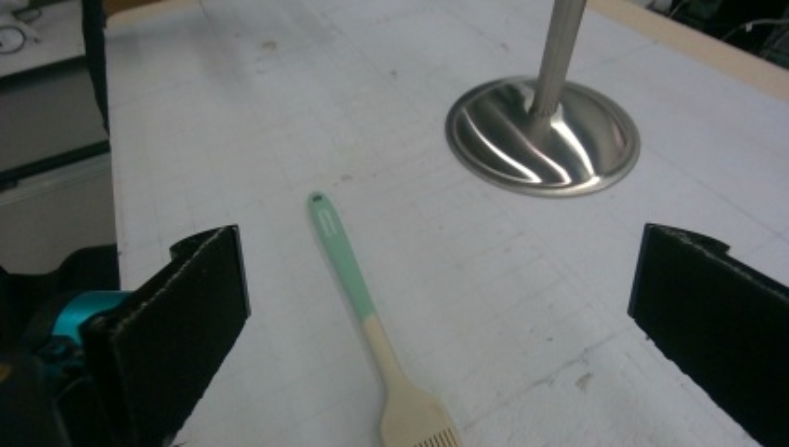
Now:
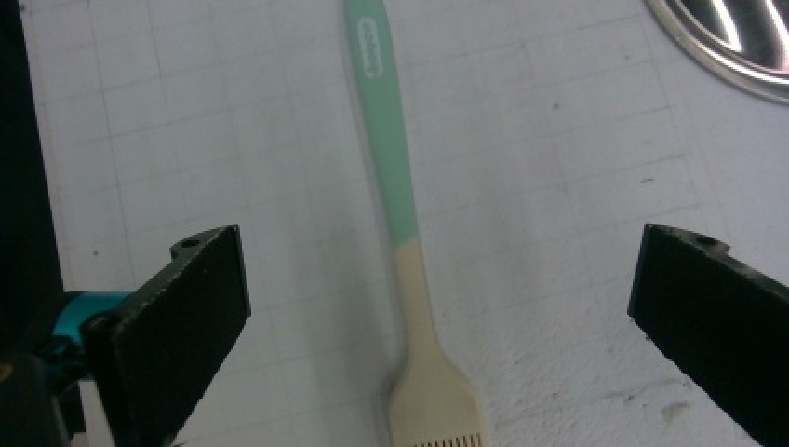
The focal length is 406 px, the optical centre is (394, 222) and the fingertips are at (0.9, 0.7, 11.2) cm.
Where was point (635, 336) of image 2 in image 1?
[538, 339]
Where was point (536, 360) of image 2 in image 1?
[478, 373]
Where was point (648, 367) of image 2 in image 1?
[554, 356]
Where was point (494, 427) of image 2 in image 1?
[463, 431]
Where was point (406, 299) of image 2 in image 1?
[377, 355]
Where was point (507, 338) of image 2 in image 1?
[452, 363]
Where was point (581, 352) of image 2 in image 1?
[506, 360]
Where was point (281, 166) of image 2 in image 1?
[283, 297]
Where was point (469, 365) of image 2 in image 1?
[433, 388]
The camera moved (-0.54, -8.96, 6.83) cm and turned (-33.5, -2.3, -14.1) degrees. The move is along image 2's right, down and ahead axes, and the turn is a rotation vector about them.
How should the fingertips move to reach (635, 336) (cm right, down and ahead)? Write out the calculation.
In image 1: (538, 339)
Lens distortion: small
With the camera's turn undone = (538, 339) rotated by (33.5, 2.3, 14.1) degrees = (551, 132)
Shift in y = 132 - 336 = -204 px
Pixels from centre = 132 - 222 = -90 px
Depth = (focal length × move down - pixels from centre × move ahead) / shift = (406 × (-8.96) - (-90) × 6.83) / (-204) = (-3637.76 - (-614.7)) / (-204) = -3023.06 / (-204) = 14.8 cm
Right of the camera = (x - centre x) × depth / focal length = (635 - 394) × 14.8 / 406 = 8.8 cm
Down from the camera = (y - centre y) × depth / focal length = (336 - 222) × 14.8 / 406 = 4.2 cm
From the fingertips = (right, down, depth) - fingertips = (8.8, 4.2, 14.8) - (0.9, 0.7, 11.2) = (7.9, 3.5, 3.6) cm
Is that point where the fingertips would close? no
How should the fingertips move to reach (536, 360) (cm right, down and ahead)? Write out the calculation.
In image 1: (478, 373)
Lens distortion: small
With the camera's turn undone = (478, 373) rotated by (33.5, 2.3, 14.1) degrees = (482, 147)
Shift in y = 147 - 360 = -213 px
Pixels from centre = 147 - 222 = -75 px
Depth = (focal length × move down - pixels from centre × move ahead) / shift = (406 × (-8.96) - (-75) × 6.83) / (-213) = (-3637.76 - (-512.25)) / (-213) = -3125.51 / (-213) = 14.7 cm
Right of the camera = (x - centre x) × depth / focal length = (536 - 394) × 14.7 / 406 = 5.1 cm
Down from the camera = (y - centre y) × depth / focal length = (360 - 222) × 14.7 / 406 = 5.0 cm
From the fingertips = (right, down, depth) - fingertips = (5.1, 5.0, 14.7) - (0.9, 0.7, 11.2) = (4.2, 4.3, 3.5) cm
Is that point where the fingertips would close? no
